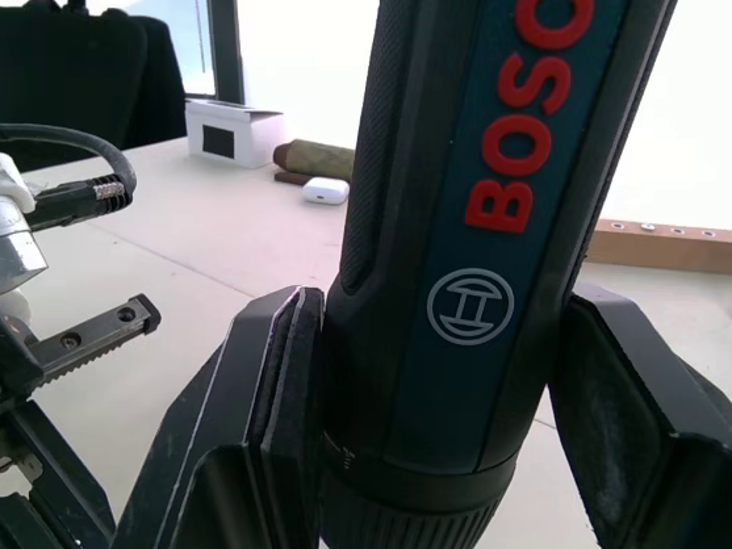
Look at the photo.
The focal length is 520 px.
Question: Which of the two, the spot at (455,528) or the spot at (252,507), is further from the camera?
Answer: spot at (455,528)

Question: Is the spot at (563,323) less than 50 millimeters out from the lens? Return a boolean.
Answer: false

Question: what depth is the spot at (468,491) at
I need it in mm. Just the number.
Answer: 84

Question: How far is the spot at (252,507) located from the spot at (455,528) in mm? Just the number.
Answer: 42

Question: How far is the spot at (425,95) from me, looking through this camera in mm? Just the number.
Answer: 62

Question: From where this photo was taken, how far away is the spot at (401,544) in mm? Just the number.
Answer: 88

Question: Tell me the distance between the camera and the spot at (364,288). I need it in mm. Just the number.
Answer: 74

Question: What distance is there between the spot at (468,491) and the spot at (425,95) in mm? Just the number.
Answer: 61

